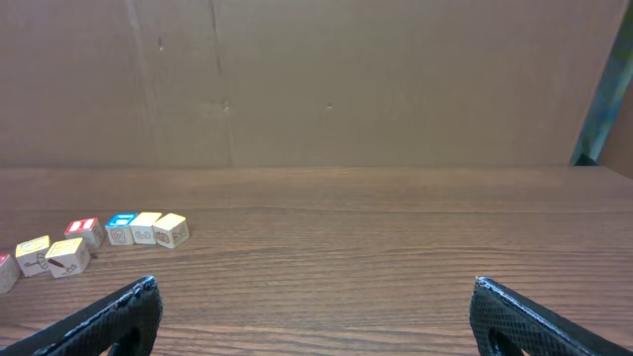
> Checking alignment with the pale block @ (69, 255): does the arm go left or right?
left
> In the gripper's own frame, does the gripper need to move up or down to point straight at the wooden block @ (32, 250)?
down
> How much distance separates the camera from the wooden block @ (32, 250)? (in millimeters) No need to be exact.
358 mm
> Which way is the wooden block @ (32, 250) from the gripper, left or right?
left
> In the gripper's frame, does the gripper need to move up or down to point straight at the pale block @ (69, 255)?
down
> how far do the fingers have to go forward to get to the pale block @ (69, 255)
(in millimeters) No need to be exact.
213 mm
